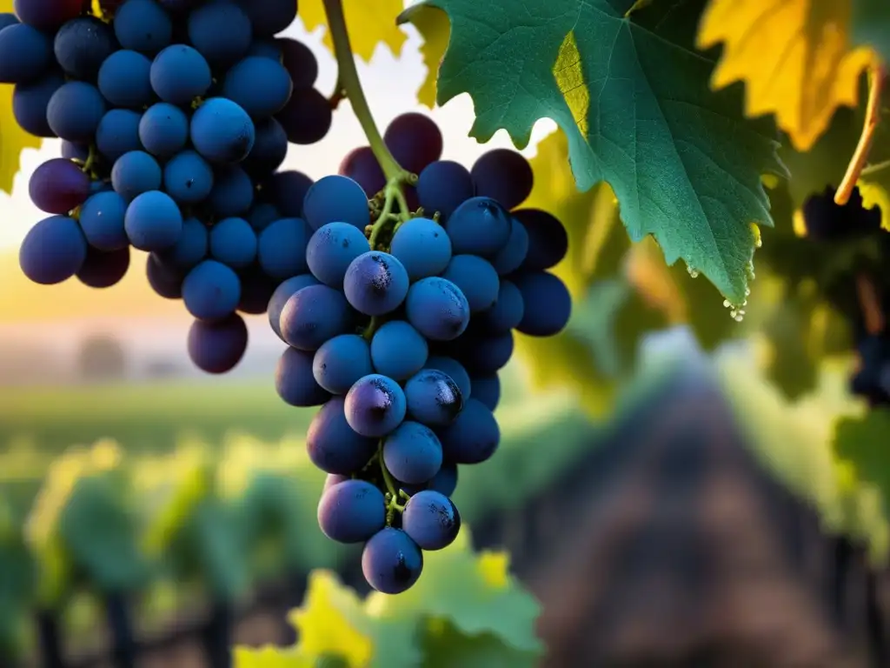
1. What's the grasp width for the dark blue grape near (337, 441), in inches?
0.7
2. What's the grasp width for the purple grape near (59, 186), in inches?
0.6
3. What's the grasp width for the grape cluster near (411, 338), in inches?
2.8
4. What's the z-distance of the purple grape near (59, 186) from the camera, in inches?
13.1
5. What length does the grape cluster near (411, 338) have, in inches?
4.4
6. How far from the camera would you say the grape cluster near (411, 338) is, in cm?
32.1
